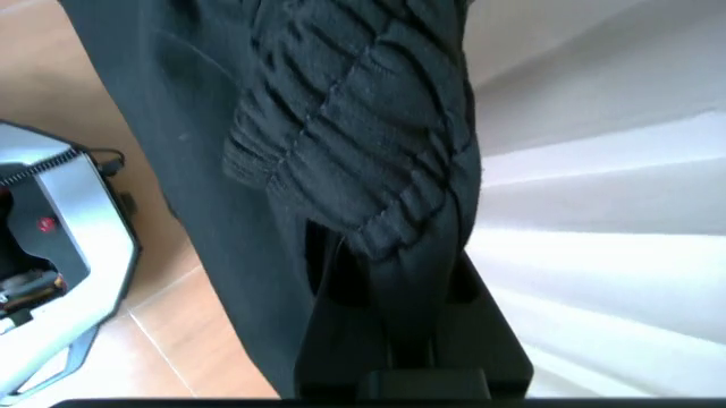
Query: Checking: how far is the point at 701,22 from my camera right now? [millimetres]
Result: about 342 mm
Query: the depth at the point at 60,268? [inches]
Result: about 30.5 in
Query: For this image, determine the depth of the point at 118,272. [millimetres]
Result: about 807 mm
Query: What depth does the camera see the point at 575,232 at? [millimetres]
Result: about 654 mm
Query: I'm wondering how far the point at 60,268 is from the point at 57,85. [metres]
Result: about 0.589 m
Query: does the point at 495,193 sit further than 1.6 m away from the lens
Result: no
